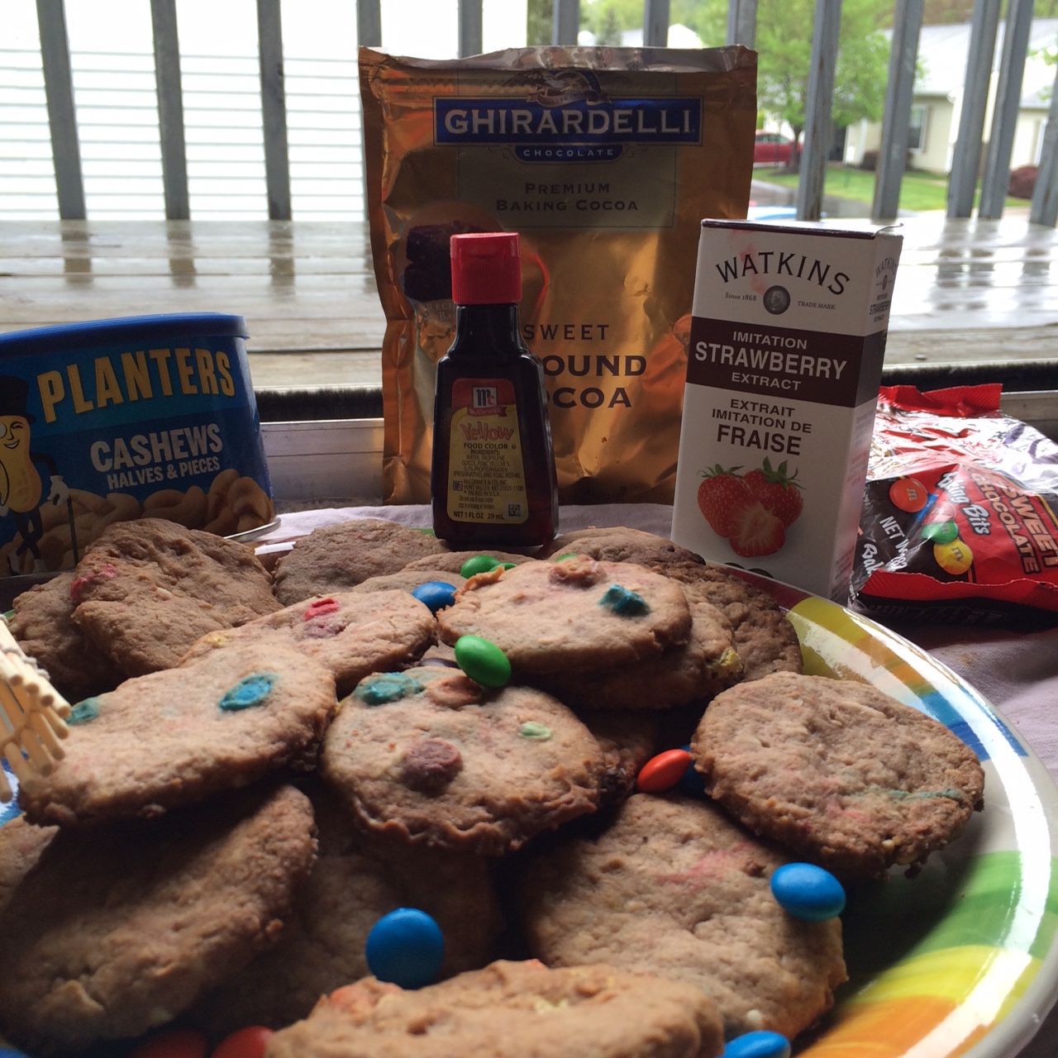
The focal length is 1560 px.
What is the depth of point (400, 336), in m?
0.508
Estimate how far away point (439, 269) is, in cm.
49.3
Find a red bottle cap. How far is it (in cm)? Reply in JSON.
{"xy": [486, 269], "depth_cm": 43.0}
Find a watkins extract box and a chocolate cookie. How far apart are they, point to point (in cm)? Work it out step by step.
Watkins extract box: at (783, 397), depth ≈ 43.1 cm
Chocolate cookie: at (684, 913), depth ≈ 32.6 cm
Difference in the image plane ≈ 12.2 cm
Depth difference = 43.1 - 32.6 = 10.5 cm
Total distance = √(difference in the image plane² + depth difference²) = √(12.2² + 10.5²) = 16.1 cm
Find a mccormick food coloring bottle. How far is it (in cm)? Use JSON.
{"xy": [490, 410], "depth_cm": 45.3}
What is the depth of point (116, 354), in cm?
44.1
